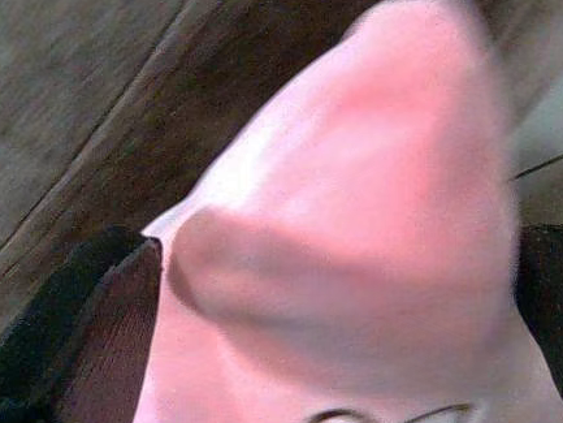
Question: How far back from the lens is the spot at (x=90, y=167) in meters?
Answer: 0.14

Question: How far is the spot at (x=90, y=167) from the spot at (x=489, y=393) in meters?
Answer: 0.11

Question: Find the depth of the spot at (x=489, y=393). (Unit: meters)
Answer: 0.10

